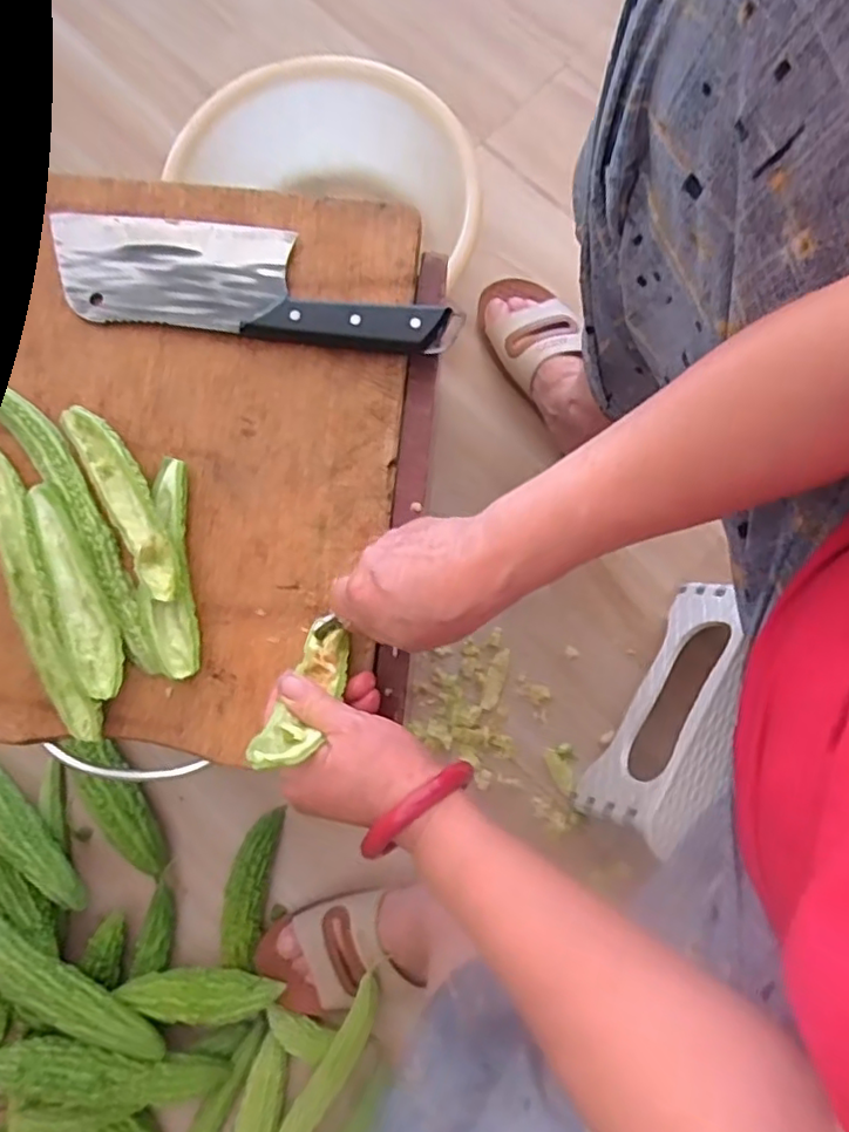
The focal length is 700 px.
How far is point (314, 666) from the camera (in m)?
0.374
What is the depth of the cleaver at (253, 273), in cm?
48.0
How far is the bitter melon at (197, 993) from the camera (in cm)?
60.3
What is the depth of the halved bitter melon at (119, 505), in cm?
45.4
